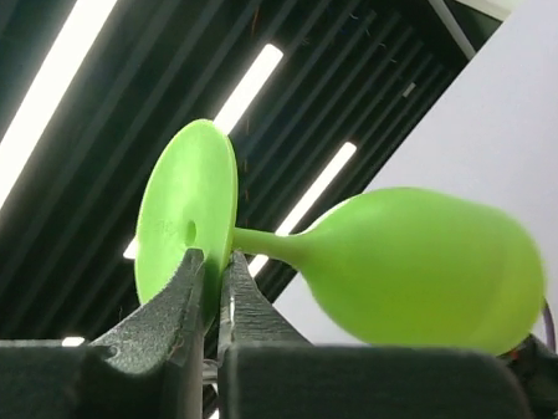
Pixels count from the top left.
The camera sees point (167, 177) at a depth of 0.2 m.
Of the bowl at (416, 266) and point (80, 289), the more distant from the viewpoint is point (80, 289).
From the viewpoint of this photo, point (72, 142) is 1.8 m away.
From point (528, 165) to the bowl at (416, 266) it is 0.6 m.
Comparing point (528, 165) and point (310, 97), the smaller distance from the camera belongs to point (528, 165).
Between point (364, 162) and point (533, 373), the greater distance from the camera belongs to point (364, 162).
